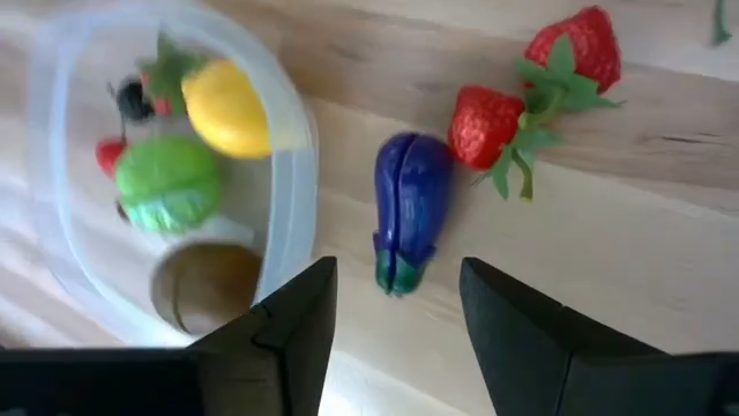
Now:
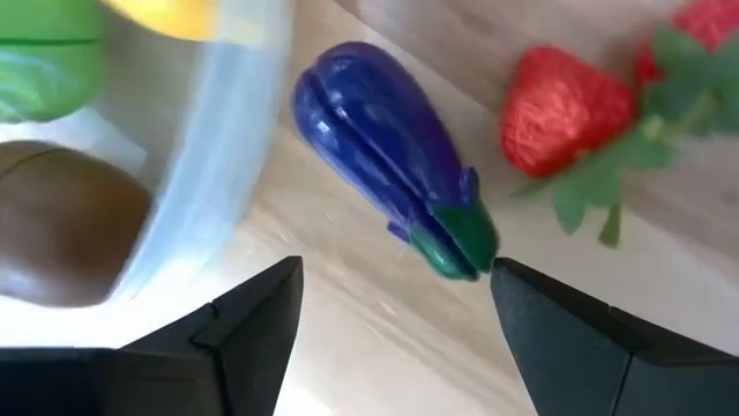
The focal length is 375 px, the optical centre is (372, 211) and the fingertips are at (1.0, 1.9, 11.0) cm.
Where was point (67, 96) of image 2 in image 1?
[206, 207]
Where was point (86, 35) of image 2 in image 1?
[212, 170]
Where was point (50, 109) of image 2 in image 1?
[198, 218]
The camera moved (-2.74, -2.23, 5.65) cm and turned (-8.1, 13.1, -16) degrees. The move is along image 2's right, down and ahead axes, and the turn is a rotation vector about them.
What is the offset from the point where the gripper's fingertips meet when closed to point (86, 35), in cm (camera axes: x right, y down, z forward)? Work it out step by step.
In image 1: (212, 170)
Lens distortion: small
Without the rotation = (212, 170) rotated by (8.1, -13.1, 16) degrees = (120, 42)
Shift in x = 120 - 86 = 34 px
Pixels from centre = 120 - 372 = -252 px
Depth = (focal length * move right - pixels from centre * move ahead) / shift = (375 * (-2.74) - (-252) * 5.65) / 34 = (-1027.5 - (-1423.8)) / 34 = 396.3 / 34 = 11.7 cm
Right of the camera ≈ -9.1 cm
Down from the camera ≈ -5.6 cm
From the fingertips = (right, down, depth) - fingertips = (-9.1, -5.6, 11.7) - (1.0, 1.9, 11.0) = (-10.1, -7.5, 0.7) cm
Is that point where the fingertips would close? no
